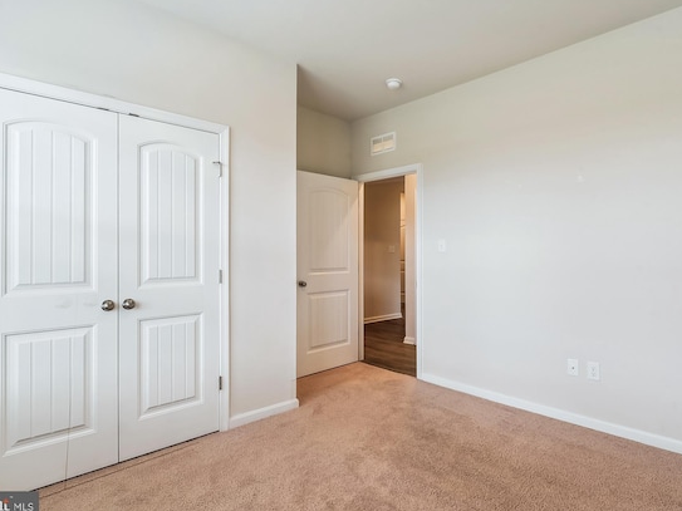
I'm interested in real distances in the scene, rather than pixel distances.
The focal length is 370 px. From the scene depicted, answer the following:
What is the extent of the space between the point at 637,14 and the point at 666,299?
178 centimetres

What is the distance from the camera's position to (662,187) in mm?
2212

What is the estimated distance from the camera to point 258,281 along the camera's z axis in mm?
2716

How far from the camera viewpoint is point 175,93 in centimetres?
233

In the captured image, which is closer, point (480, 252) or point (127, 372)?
point (127, 372)

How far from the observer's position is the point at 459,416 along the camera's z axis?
2712mm

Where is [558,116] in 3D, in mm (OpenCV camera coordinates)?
(1601, -1025, 2634)

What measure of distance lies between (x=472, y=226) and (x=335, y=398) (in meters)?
1.86

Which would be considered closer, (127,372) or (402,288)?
(127,372)

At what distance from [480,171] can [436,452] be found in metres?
2.18

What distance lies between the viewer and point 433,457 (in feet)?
7.04

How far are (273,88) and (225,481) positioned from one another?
8.45 ft

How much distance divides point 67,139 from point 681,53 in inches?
140

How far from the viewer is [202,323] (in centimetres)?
245

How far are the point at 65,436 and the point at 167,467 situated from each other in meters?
0.54

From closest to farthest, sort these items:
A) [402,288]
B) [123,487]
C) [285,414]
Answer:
1. [123,487]
2. [285,414]
3. [402,288]

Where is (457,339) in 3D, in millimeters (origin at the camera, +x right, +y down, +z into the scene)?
(1049, 750, 3256)

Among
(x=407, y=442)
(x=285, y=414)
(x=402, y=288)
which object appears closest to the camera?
(x=407, y=442)

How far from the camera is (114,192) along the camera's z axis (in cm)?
211

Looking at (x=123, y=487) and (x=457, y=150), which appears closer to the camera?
(x=123, y=487)

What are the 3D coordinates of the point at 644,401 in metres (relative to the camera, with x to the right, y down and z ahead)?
(1.94, 0.93, 2.28)

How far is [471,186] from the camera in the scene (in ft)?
10.3

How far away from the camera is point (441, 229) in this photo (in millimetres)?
3369
